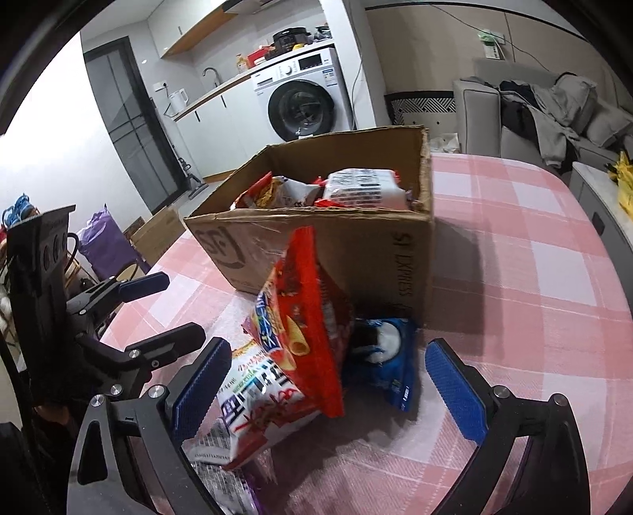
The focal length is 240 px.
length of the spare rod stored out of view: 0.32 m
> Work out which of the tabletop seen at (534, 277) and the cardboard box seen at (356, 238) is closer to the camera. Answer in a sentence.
Between the cardboard box seen at (356, 238) and the tabletop seen at (534, 277), the nearer to the camera turns out to be the cardboard box.
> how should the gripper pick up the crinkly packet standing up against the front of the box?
pinch it gently near its top edge so the contents don't get crushed and the packet doesn't burst.
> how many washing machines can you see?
there's one washing machine.
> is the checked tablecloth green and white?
no, the tablecloth is pink and white.
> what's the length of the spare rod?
the spare rod is 0.32 m long.
